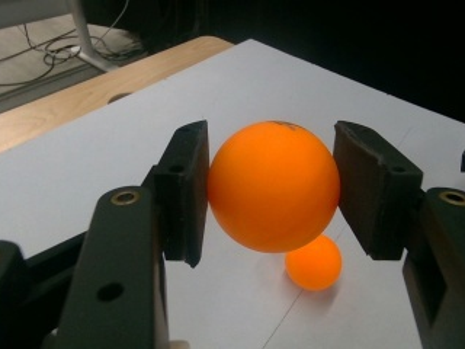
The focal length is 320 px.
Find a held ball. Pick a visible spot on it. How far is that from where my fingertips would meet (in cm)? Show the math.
Where the fingertips would meet: at (264, 160), depth: about 10.8 cm
Held ball: at (273, 186), depth: about 8.6 cm
Forward = object depth - fingertip depth = 8.6 - 10.8 = -2.2 cm
Right of the fingertips: about 0.1 cm
Down from the fingertips: about 0.8 cm
Total distance = sqrt(forward^2 + right^2 + down^2) = sqrt((-2.2)^2 + 0.1^2 + 0.8^2) = 2.3 cm
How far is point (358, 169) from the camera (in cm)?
9.5
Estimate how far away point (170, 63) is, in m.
0.510
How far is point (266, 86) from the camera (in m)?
0.440
